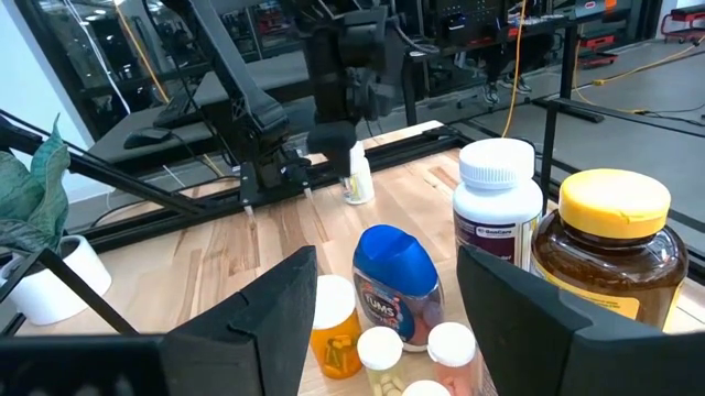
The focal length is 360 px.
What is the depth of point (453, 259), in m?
0.41
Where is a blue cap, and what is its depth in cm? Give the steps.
Pixel: (393, 264)
Edges: (359, 240), (438, 280)
Apparent size = sqrt((438 - 359)^2 + (280 - 240)^2) = 89 px
True size ≈ 6.0 cm
Depth = focal length * true size / apparent size = 360 * 6.0 / 89 = 24.3 cm
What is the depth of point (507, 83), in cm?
322.2
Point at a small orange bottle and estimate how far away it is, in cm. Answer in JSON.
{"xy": [335, 329], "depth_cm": 23.3}
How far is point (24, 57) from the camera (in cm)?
259.9
